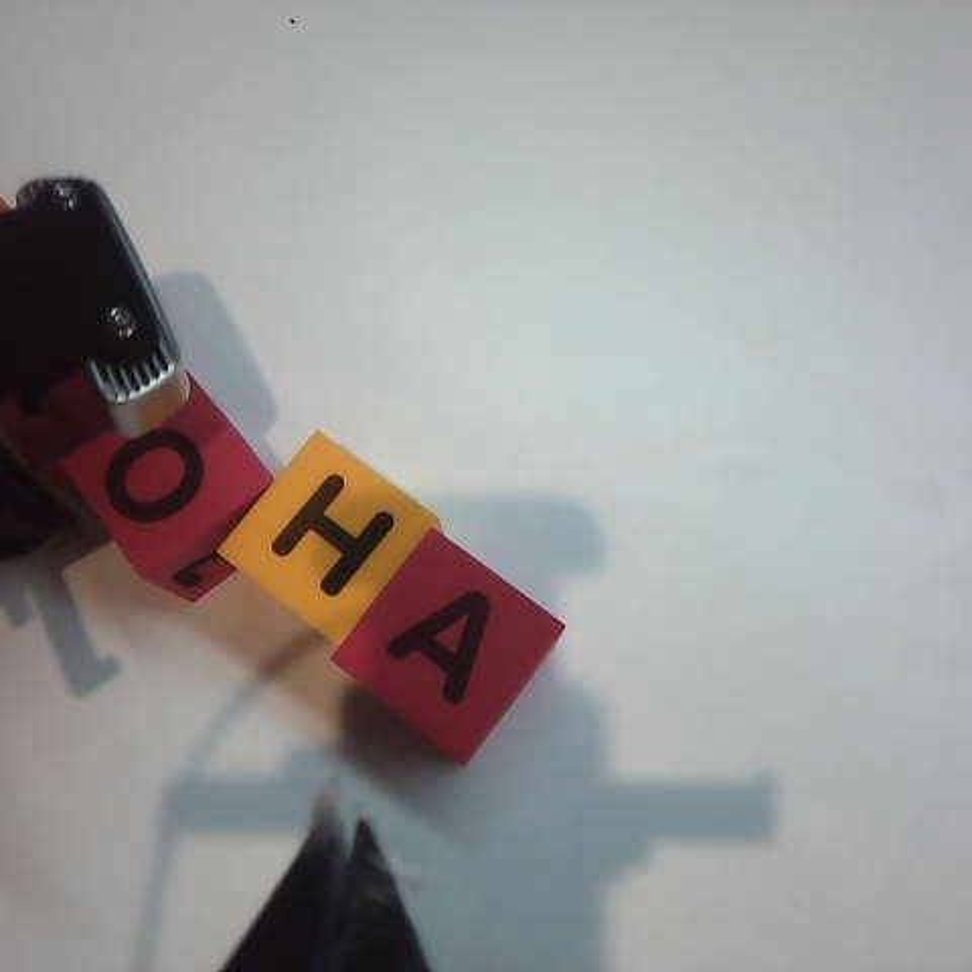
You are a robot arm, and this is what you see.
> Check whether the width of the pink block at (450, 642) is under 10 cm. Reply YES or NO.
YES
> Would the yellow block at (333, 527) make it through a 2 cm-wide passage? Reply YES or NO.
NO
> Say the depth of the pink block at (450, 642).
27 cm
